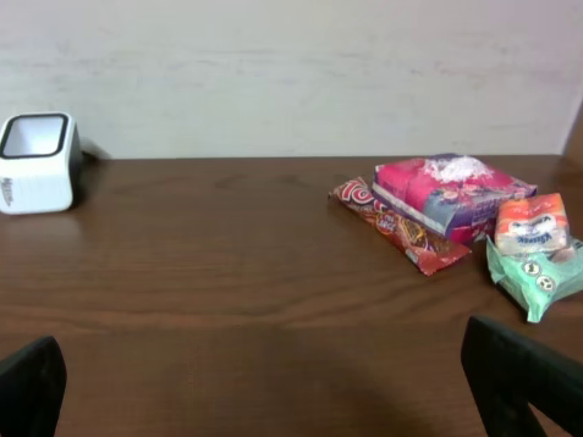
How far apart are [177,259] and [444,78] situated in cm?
46.0

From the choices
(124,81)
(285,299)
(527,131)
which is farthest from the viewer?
(527,131)

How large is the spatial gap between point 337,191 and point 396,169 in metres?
0.072

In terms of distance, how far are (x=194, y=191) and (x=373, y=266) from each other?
25.0cm

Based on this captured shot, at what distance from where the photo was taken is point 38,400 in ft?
0.258

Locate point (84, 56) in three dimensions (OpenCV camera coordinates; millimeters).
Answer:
(-276, -217, 501)

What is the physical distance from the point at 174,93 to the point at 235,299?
1.112 ft

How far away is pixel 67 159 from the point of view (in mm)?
427

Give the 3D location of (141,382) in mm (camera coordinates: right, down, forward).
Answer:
(-105, 115, 268)

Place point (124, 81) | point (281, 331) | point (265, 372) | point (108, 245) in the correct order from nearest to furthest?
point (265, 372)
point (281, 331)
point (108, 245)
point (124, 81)

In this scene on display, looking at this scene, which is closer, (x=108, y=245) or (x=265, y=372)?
(x=265, y=372)

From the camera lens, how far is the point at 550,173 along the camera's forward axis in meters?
0.622

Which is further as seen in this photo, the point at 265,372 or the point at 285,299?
the point at 285,299

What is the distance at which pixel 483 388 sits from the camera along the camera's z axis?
9.2cm

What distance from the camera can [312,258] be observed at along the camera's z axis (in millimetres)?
405

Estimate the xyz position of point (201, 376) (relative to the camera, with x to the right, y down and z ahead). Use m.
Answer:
(-0.065, 0.112, 0.276)

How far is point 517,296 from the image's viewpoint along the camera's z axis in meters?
0.354

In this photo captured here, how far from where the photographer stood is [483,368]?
0.092 metres

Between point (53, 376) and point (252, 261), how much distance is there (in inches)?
12.20

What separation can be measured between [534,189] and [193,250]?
369 mm

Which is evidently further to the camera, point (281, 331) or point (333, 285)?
point (333, 285)

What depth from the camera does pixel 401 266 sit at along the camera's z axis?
0.404 m

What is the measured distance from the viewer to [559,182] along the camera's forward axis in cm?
59.8
